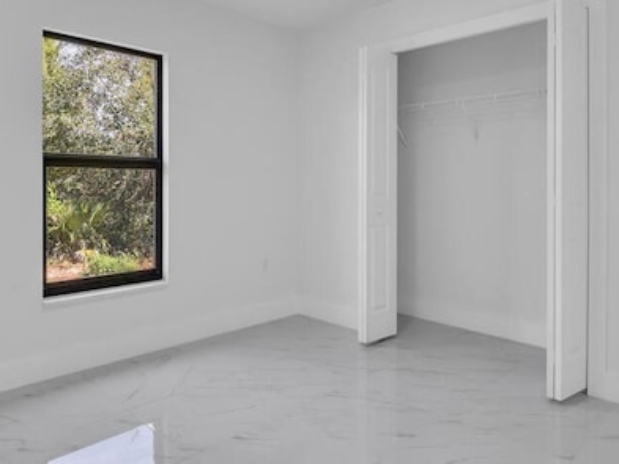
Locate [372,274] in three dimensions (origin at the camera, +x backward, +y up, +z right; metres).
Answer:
(-4.01, -0.29, 0.43)

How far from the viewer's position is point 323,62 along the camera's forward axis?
457 cm

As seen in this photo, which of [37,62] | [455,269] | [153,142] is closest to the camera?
[37,62]

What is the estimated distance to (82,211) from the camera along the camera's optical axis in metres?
3.41

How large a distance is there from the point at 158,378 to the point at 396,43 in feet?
8.86

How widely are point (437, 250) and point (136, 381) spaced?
2.53m

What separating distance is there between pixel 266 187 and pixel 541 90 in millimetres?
2101

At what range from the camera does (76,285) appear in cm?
339

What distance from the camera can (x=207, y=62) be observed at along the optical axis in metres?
3.99

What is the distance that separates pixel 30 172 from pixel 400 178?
2.91m

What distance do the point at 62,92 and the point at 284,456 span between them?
2.43m

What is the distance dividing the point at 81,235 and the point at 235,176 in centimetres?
131

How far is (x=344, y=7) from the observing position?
13.6ft

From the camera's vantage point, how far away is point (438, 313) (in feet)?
15.2

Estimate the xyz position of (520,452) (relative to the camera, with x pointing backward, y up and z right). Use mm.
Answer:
(-2577, -929, 884)

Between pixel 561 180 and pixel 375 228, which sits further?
pixel 375 228

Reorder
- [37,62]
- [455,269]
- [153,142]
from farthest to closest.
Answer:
[455,269] → [153,142] → [37,62]

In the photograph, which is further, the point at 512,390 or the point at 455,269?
the point at 455,269

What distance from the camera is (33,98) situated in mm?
3018

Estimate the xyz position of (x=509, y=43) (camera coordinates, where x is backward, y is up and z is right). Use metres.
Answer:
(-4.07, 1.36, 1.42)

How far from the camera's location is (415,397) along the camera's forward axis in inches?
124

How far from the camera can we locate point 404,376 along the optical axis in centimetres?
345

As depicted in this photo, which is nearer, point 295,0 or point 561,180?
point 561,180
